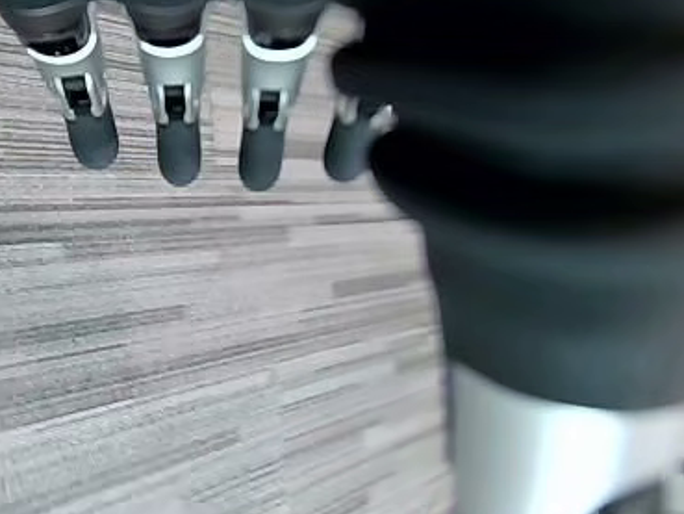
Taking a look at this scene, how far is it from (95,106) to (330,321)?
0.83 meters

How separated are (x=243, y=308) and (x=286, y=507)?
319 mm

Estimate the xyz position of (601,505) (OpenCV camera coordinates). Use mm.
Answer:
(42, 41, 100)

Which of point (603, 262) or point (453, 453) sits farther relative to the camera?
point (453, 453)

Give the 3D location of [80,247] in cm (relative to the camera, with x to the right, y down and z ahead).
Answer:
(-30.0, -1.0, 62.6)

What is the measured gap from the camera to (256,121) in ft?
0.47

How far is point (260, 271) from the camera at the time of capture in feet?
2.75

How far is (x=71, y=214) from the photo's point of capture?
24.33 inches

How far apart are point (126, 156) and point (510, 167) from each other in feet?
2.23

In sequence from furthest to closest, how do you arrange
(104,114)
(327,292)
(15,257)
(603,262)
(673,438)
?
(327,292) > (15,257) > (104,114) > (673,438) > (603,262)

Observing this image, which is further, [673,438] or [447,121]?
[673,438]

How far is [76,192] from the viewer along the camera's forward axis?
0.62m

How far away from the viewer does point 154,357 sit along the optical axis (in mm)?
701

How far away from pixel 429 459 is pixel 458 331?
45.61 inches

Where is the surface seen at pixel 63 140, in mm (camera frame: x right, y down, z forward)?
(-310, -131, 610)

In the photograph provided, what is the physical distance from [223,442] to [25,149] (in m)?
0.46

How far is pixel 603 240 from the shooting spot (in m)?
0.07

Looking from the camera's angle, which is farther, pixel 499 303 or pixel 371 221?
pixel 371 221

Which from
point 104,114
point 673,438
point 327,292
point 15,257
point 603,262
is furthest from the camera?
point 327,292

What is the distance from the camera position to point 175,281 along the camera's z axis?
2.379 ft

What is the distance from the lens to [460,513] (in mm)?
117

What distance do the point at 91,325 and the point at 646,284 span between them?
657 millimetres

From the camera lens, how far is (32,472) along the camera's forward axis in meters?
0.58
